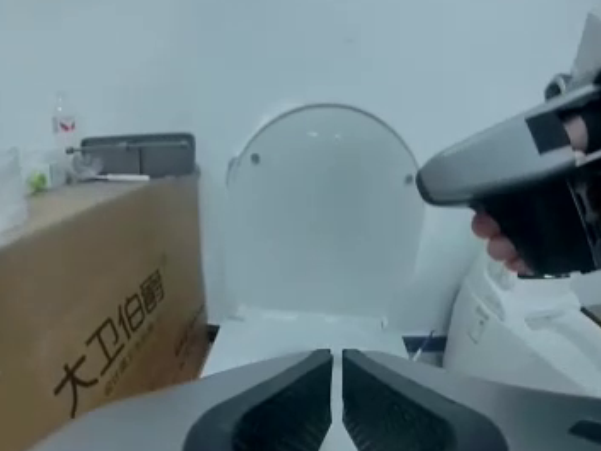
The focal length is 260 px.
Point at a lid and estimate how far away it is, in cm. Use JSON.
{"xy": [324, 201], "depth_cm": 45.7}
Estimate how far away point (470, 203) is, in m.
0.130
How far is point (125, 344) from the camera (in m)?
0.377
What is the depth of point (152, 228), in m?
0.484
